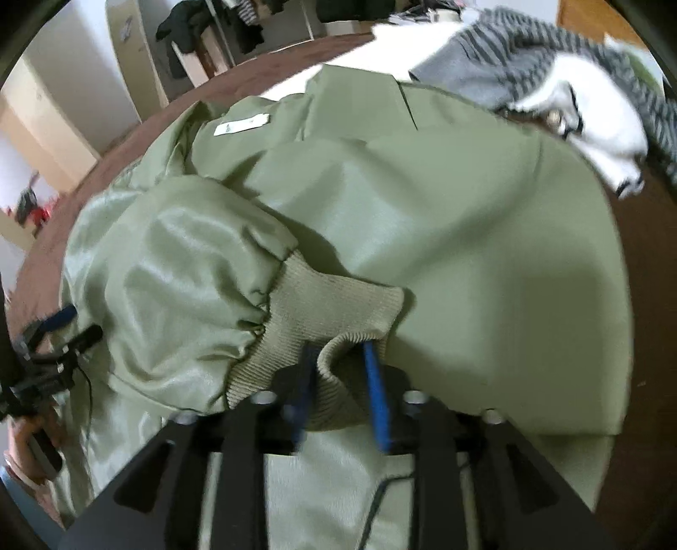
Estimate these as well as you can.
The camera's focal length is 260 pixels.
<question>Length of the straight line joining point column 419, row 82 and point column 475, row 367, in cm? No need to be exact.</question>
<answer>25</answer>
<question>Work out how far point column 130, row 245 is from point column 178, row 375. [cm] No need to be exact.</question>
<answer>8</answer>
<question>Estimate the true distance between point column 259, row 178 and point column 122, row 355. [cm] No need to be exact.</question>
<answer>15</answer>
